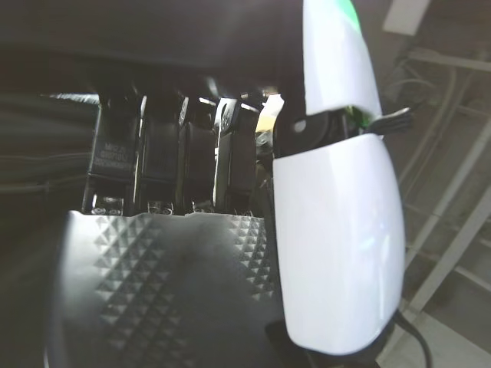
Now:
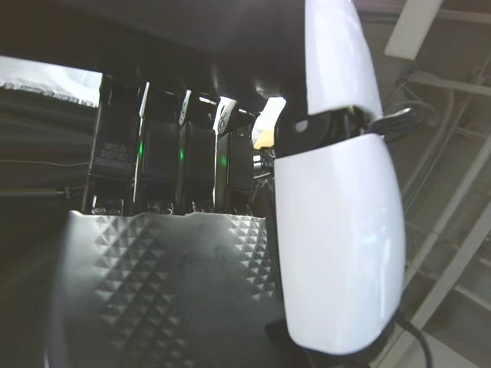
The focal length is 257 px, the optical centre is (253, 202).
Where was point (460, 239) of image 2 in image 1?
[461, 220]
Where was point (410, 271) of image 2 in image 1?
[410, 253]
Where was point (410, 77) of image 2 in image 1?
[411, 54]
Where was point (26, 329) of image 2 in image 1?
[9, 334]
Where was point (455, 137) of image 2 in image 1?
[456, 116]
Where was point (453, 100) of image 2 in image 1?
[454, 77]
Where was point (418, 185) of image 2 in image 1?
[418, 167]
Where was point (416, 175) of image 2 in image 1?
[416, 157]
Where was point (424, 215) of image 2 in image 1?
[425, 197]
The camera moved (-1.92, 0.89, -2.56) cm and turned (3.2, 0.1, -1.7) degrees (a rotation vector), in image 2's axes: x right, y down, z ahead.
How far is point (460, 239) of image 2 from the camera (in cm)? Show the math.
In image 1: (461, 220)
Lens distortion: too large to triangulate
Depth ≈ 207.6 cm
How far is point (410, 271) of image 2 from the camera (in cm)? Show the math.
In image 1: (410, 253)
Lens distortion: small
With the camera's turn undone = (410, 253) rotated by (-3.2, -0.1, 1.7) degrees = (410, 273)
Parallax in y = 273 − 271 = 2 px, too small to triangulate
Depth ≈ 202.3 cm
